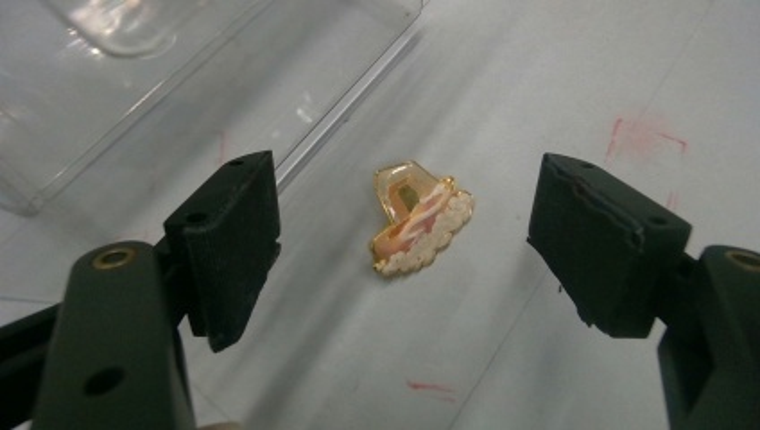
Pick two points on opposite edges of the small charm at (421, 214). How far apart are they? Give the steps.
Actual span ≈ 3.1 cm
Edges: (418, 270), (425, 170)
Span in pixels = √((425 − 418)² + (270 − 170)²) = 100 px
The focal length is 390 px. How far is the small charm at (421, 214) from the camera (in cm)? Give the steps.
Depth = focal length × actual span ÷ span in pixels = 390 × 3.1 ÷ 100 = 12.1 cm
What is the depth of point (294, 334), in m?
0.116
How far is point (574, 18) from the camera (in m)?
0.153
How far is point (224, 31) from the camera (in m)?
0.155
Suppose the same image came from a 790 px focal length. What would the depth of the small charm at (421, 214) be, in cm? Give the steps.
Depth = focal length × actual span ÷ span in pixels = 790 × 3.1 ÷ 100 = 24.5 cm
